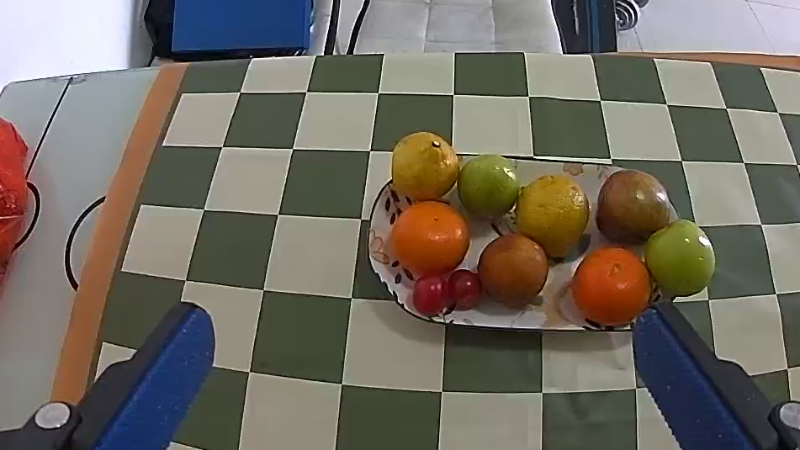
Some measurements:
<question>Does the brown fruit @ 511,265 surpass 3 cm in width? (yes/no)</question>
<answer>yes</answer>
<question>Find the depth of the large green fruit @ 679,253. Roughly is fine.</question>
<answer>35 cm.</answer>
<question>Please determine how far apart the large green fruit @ 679,253 and the brown fruit @ 511,265 are. Roughly is fine.</question>
<answer>13 cm or so.</answer>
